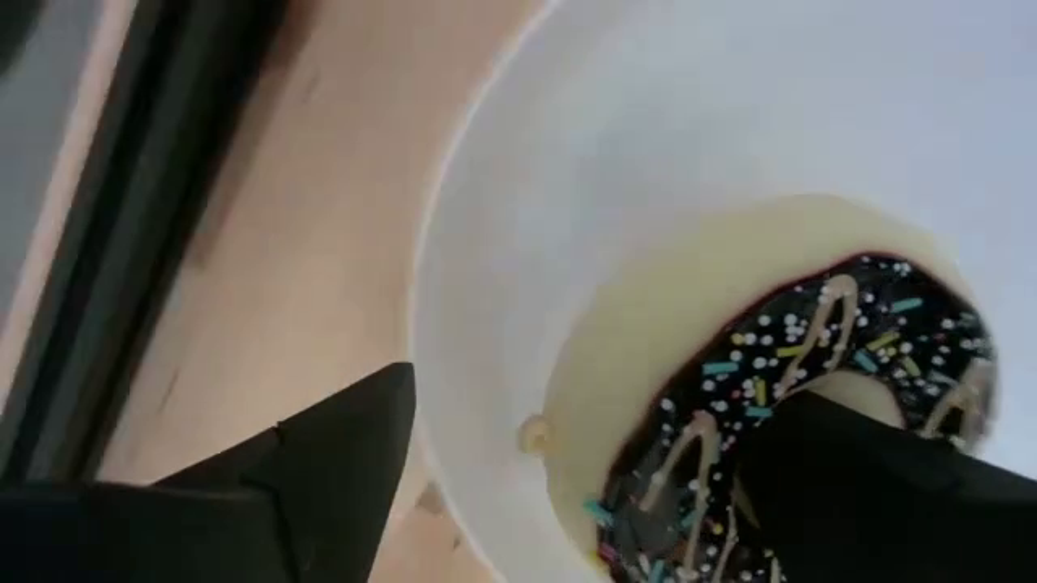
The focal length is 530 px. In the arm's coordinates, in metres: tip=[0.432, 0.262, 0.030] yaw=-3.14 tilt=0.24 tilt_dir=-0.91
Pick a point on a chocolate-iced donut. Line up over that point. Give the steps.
Chocolate-iced donut: at (869, 321)
Spot straight below the gripper: (570, 389)
Error right in the picture ≈ 0.052 m
Error up in the picture ≈ 0.018 m
Picture right, in the arm's axes = (cos(yaw), sin(yaw)) = (cos(-3.14), sin(-3.14)) = (-1.000, -0.002)
Picture up, in the arm's axes = (-sin(yaw), cos(yaw)) = (0.002, -1.000)
Move = error right × picture right + error up × picture up = 0.052 × (-1.000, -0.002) + 0.018 × (0.002, -1.000) = (-0.052, -0.018) m
Goal = tip + move = (0.432, 0.262) + (-0.052, -0.018) = (0.380, 0.244) m
Distance to move = √((-0.052)² + (-0.018)²) = 0.055 m
Lined up before moving (within 0.02 m)? 0.055 ≥ 0.02, so no
